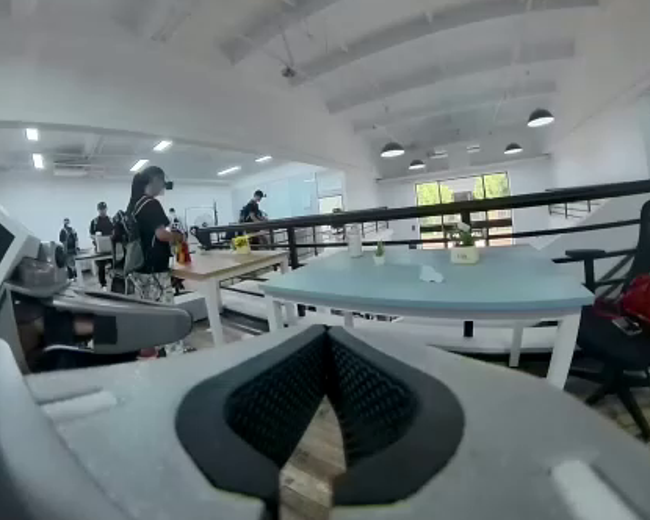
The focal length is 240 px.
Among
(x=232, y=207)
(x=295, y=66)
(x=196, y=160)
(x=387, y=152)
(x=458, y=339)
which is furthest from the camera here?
(x=232, y=207)

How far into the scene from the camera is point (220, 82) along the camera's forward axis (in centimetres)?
275.3

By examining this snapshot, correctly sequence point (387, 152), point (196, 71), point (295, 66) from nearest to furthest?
point (196, 71) → point (295, 66) → point (387, 152)

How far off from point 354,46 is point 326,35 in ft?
1.96

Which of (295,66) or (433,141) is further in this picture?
(433,141)

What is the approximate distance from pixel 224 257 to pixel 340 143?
4885 mm

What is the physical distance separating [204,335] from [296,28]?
405.0cm

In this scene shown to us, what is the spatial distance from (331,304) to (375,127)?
19.863ft

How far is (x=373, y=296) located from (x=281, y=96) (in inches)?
175.80

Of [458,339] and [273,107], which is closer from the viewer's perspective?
[458,339]

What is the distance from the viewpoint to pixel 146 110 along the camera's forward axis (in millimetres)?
2054

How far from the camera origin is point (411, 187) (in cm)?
653.5

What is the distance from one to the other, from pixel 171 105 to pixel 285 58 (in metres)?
1.95

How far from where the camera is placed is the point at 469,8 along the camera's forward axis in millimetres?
1891

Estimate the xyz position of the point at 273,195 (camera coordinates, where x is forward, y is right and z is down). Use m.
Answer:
(6.294, -1.445, -1.766)

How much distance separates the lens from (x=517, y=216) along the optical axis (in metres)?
5.26

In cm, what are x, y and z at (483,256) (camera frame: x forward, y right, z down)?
(104.2, 77.2, 0.6)

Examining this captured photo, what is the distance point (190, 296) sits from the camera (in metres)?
2.53

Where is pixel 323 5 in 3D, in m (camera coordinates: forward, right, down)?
(1.793, -0.040, -2.924)

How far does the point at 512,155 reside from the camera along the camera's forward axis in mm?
4817

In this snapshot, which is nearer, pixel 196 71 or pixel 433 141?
pixel 196 71

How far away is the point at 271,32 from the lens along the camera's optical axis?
220.3 cm

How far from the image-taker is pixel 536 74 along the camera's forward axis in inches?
114.26
